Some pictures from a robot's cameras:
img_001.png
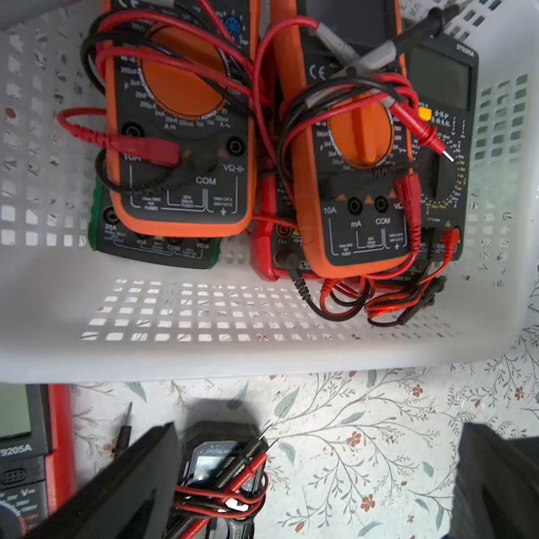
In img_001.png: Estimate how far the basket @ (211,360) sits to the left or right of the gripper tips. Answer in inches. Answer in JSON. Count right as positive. {"right_in": -2.0}
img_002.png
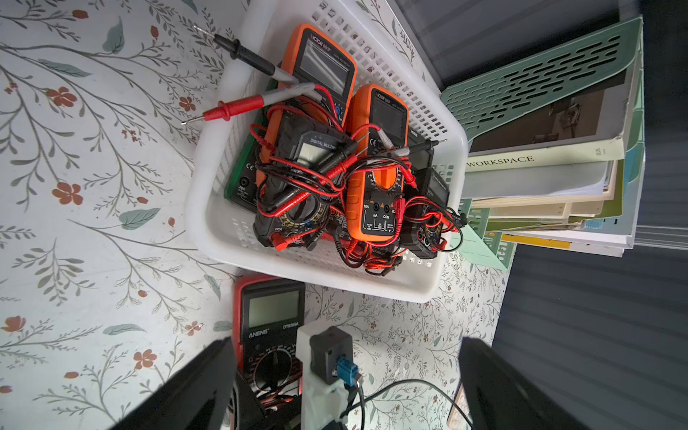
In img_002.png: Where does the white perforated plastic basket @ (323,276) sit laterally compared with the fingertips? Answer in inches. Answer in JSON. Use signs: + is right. {"right_in": -0.8}
